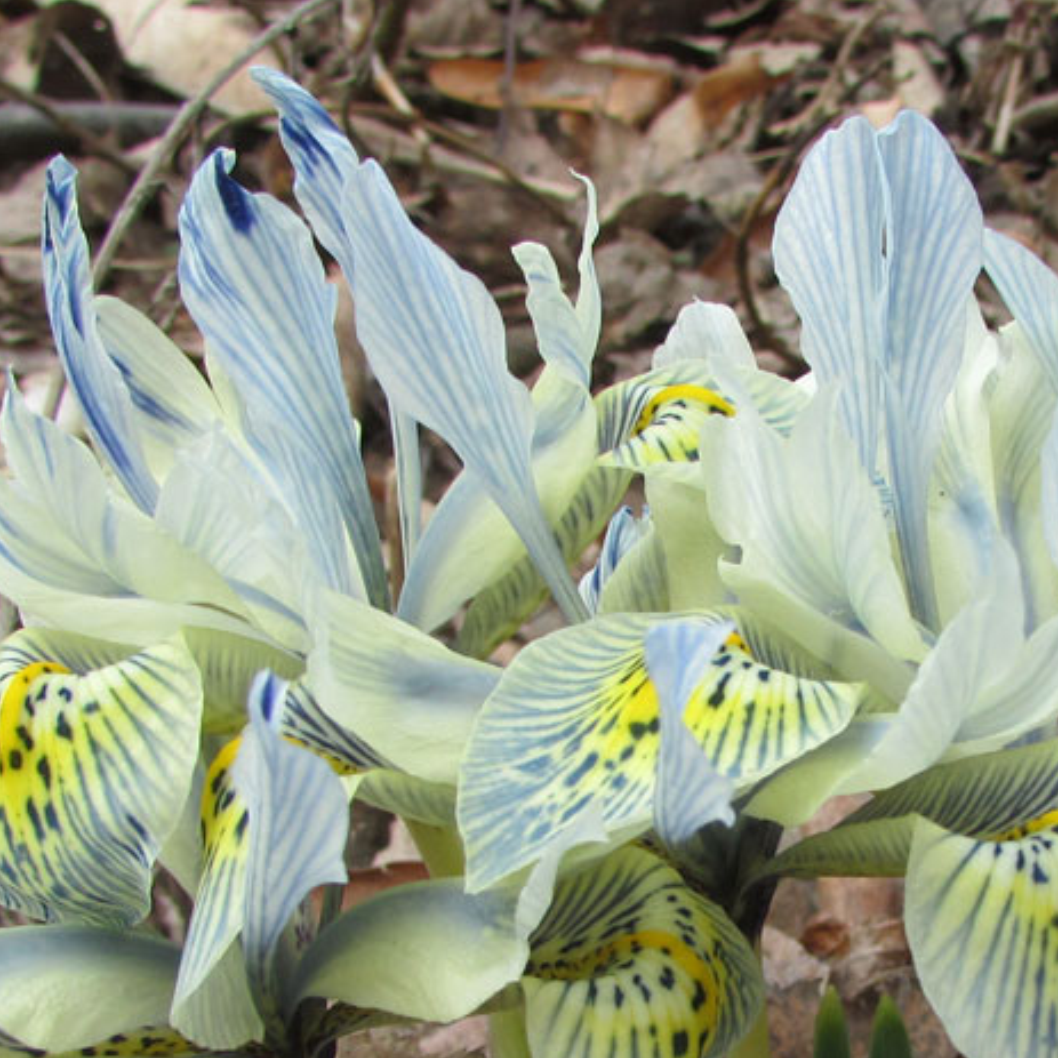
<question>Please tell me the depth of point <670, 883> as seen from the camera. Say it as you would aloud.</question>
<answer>Eighteen centimetres.</answer>
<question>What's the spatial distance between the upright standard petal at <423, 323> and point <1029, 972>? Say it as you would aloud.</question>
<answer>Seven centimetres.</answer>
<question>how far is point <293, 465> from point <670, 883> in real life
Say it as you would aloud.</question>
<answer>Five centimetres.</answer>
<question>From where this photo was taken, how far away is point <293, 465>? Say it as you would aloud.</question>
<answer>Twenty centimetres.</answer>
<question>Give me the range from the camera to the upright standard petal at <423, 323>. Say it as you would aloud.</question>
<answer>Nineteen centimetres.</answer>
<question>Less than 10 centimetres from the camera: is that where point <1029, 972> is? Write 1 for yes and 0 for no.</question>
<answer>0</answer>
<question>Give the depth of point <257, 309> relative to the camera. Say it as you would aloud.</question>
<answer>Twenty centimetres.</answer>
